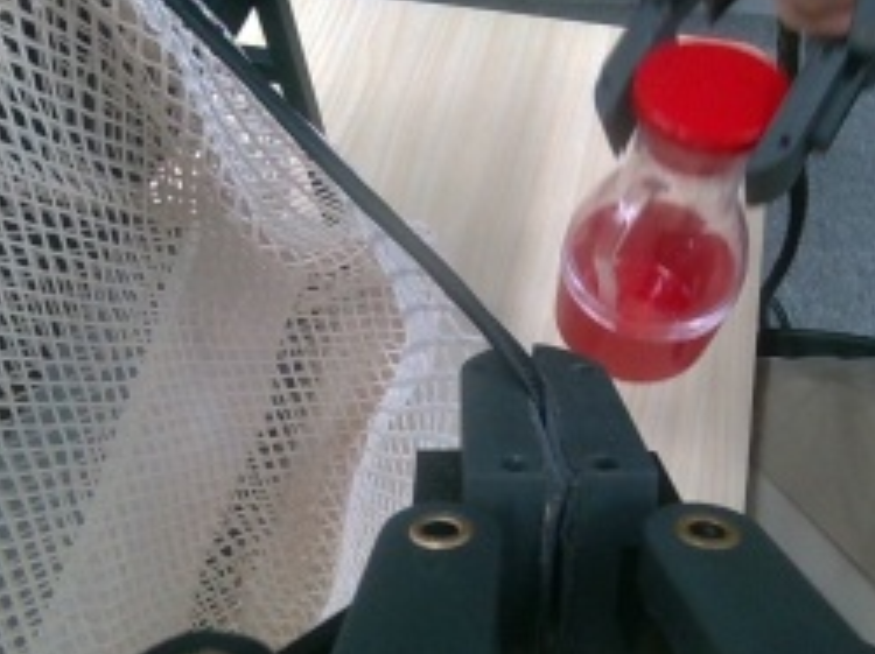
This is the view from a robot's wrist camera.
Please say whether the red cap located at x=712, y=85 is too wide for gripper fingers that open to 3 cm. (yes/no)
yes

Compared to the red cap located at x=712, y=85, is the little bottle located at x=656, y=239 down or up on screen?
down

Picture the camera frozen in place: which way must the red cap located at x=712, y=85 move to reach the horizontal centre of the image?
left

